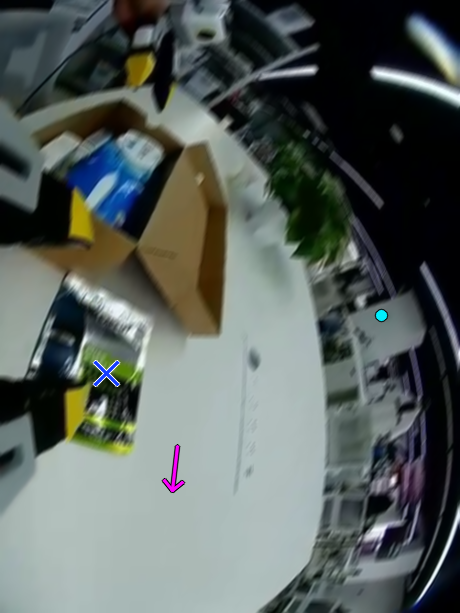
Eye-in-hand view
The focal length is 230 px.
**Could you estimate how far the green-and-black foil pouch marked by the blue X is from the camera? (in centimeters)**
20.0

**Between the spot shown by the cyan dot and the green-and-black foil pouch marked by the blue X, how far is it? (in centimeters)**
586.7

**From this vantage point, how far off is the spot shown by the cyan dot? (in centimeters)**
469.6

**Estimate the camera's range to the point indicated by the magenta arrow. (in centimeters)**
20.5

